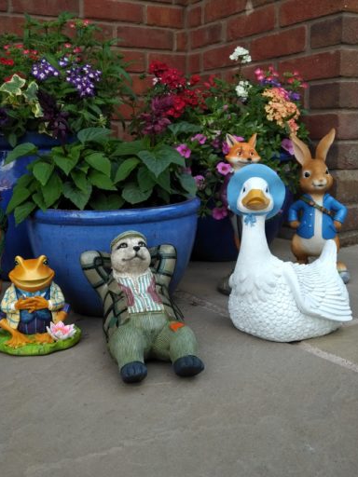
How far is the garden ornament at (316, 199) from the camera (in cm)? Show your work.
Edge pixels: (293, 133), (306, 263)
True span ≈ 26.3 cm
Span in the image = √((306 − 293)² + (263 − 133)²) = 131 px
Focal length ≈ 500 px
Depth = focal length × true span ÷ span in the image = 500 × 26.3 ÷ 131 = 100.4 cm
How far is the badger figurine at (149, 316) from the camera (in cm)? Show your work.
Edge pixels: (142, 234), (177, 375)
True span ≈ 20.1 cm
Span in the image = √((177 − 142)² + (375 − 234)²) = 145 px
Depth = focal length × true span ÷ span in the image = 500 × 20.1 ÷ 145 = 69.3 cm
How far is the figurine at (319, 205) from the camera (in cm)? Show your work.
Edge pixels: (293, 133), (306, 263)
True span ≈ 26.3 cm
Span in the image = √((306 − 293)² + (263 − 133)²) = 131 px
Depth = focal length × true span ÷ span in the image = 500 × 26.3 ÷ 131 = 100.4 cm
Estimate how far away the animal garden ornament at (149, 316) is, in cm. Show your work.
Edge pixels: (141, 233), (176, 374)
True span ≈ 20.3 cm
Span in the image = √((176 − 141)² + (374 − 233)²) = 145 px
Depth = focal length × true span ÷ span in the image = 500 × 20.3 ÷ 145 = 70.0 cm
